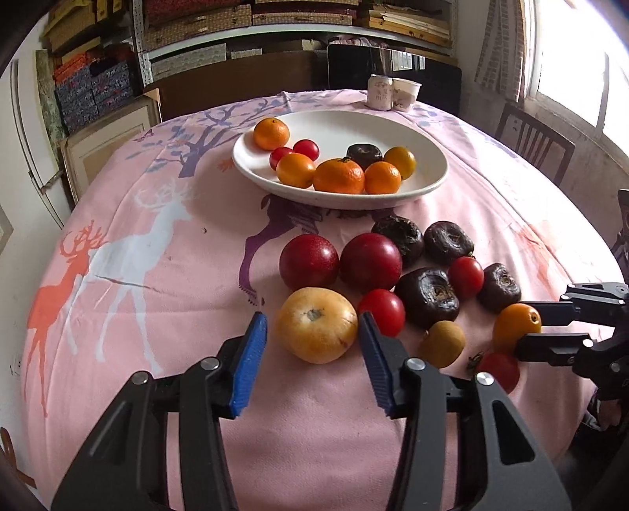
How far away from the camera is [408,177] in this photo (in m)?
0.237

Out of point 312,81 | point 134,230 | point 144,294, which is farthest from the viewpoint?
point 312,81

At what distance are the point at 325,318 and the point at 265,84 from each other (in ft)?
4.140

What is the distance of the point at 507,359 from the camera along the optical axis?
98mm

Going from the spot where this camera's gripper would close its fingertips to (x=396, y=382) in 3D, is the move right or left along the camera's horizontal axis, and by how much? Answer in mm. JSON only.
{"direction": "right", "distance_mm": 29}

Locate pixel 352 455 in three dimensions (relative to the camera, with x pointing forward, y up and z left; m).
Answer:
(0.092, -0.100, -0.021)

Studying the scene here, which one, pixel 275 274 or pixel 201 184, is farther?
pixel 201 184

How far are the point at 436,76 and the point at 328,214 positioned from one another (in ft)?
5.114

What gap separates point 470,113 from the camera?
45.87 inches

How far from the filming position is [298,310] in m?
0.121

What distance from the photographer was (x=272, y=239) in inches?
7.80

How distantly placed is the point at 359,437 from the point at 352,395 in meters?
0.026

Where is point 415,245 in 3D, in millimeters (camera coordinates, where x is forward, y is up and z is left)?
(167, 10, -77)

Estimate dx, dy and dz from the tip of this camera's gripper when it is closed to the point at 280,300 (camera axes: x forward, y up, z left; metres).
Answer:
(0.030, 0.007, 0.020)

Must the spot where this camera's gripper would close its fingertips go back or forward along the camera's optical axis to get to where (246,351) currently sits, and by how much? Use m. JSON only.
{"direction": "back", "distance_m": 0.044}

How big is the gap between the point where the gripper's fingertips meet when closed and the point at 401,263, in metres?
0.071

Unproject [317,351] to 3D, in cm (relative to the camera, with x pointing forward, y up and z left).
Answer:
(11.2, -4.5, -0.3)

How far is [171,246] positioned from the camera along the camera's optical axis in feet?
0.635

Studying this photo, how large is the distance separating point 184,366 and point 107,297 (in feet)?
0.343

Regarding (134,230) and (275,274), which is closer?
(275,274)

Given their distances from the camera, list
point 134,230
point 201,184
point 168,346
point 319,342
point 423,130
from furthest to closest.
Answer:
point 423,130
point 201,184
point 134,230
point 168,346
point 319,342

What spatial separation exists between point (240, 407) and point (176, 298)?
4.74 inches

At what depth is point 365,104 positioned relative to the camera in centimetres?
51.7

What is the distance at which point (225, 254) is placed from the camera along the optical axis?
0.188 m

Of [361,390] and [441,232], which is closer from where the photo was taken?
[361,390]

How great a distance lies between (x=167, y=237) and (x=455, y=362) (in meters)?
0.256

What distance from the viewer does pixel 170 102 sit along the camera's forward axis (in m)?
0.855
